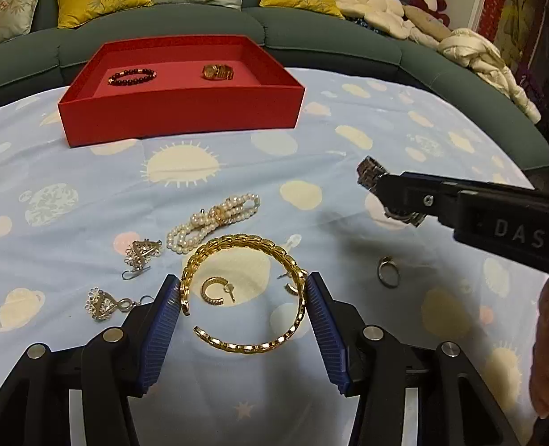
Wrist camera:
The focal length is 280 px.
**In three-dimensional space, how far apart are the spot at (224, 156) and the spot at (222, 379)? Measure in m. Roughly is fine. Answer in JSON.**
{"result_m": 0.18}

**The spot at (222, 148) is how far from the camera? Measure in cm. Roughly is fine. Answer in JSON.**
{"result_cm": 24}

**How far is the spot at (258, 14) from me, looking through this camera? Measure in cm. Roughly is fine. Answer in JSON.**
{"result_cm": 87}

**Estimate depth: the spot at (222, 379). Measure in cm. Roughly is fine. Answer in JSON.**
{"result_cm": 12}

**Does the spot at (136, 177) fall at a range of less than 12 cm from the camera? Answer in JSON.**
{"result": false}

